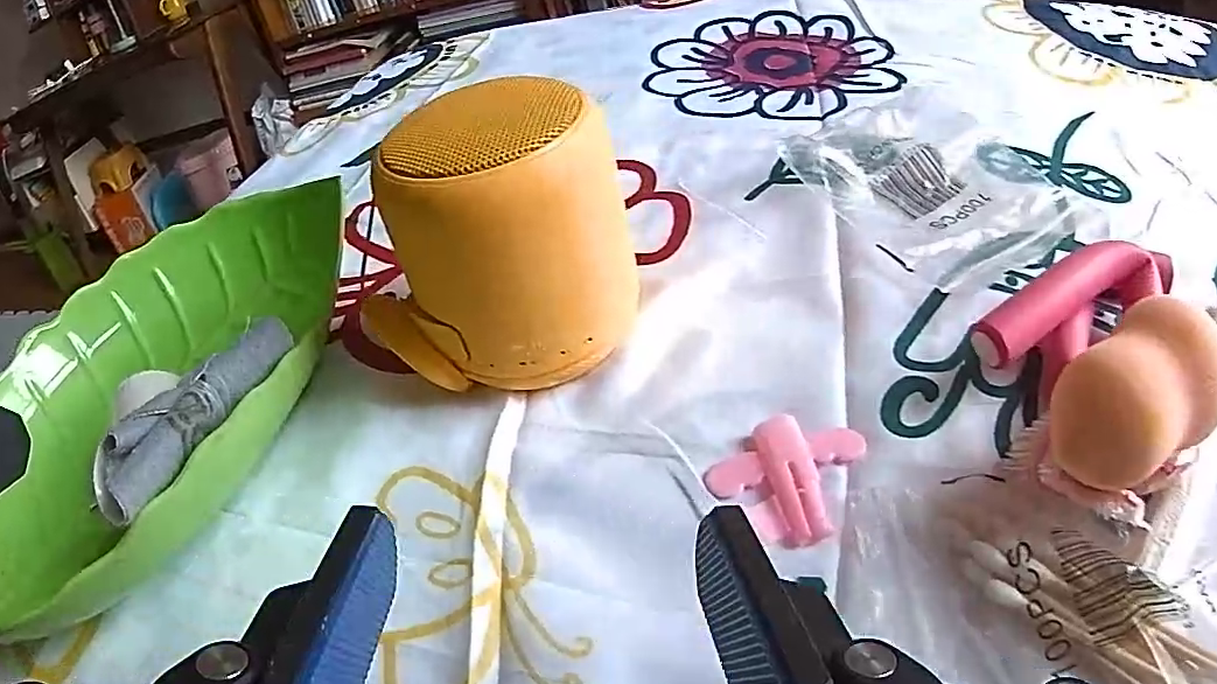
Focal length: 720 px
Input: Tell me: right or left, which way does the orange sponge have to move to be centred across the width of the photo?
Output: left
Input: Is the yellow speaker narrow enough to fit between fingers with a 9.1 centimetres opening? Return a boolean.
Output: true
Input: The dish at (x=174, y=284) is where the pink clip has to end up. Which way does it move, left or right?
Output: left
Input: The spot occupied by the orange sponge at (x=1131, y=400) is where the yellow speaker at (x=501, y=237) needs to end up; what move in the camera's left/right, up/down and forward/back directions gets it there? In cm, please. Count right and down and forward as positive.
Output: (13.6, 3.9, -7.1)
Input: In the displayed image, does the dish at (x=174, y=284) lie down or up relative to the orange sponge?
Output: up
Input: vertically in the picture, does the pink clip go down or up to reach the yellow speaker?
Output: up
